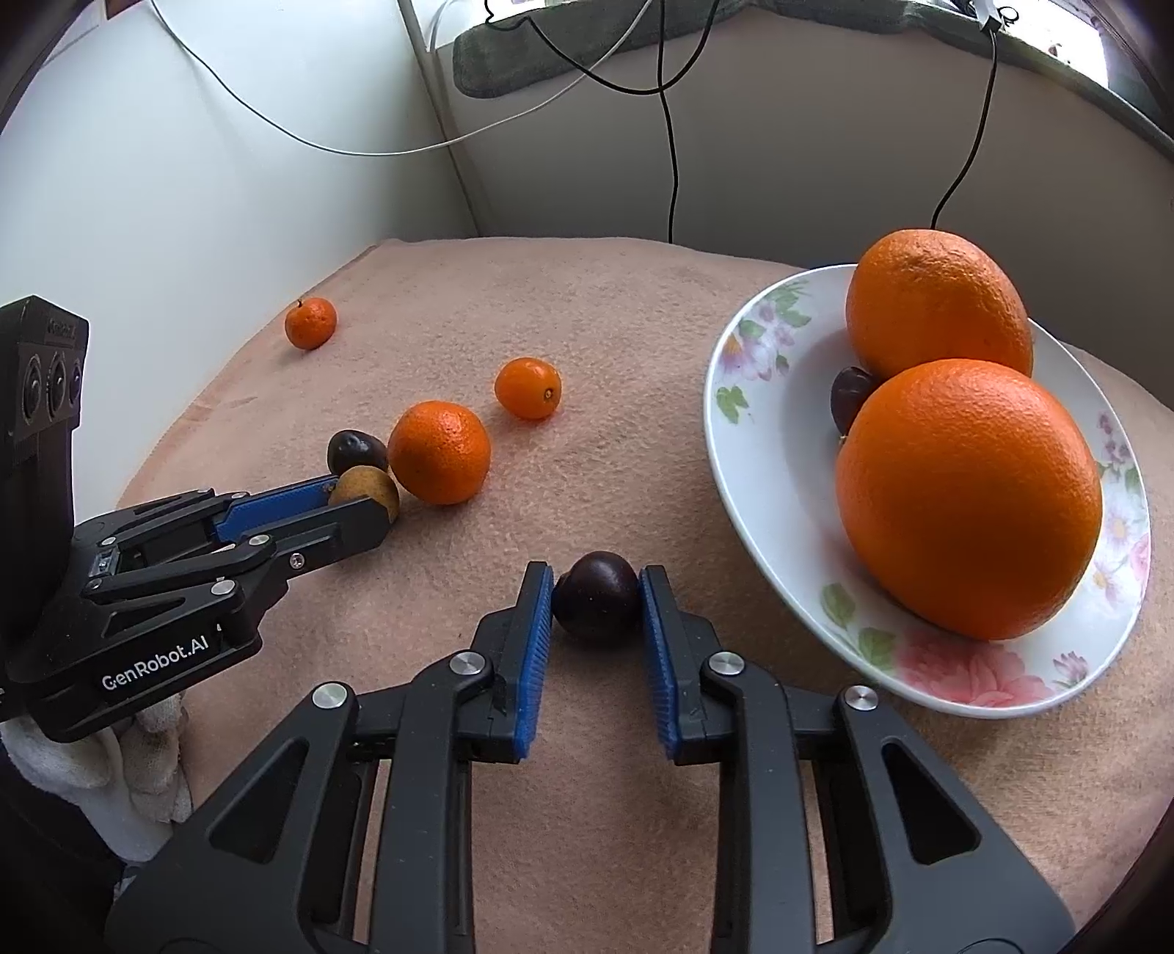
Quick one: is the dark cherry at (596, 594) under 1 cm wide?
(A) No
(B) Yes
Answer: A
Quick one: depth of the white flowered plate?
(A) 12.7 cm
(B) 22.0 cm
Answer: A
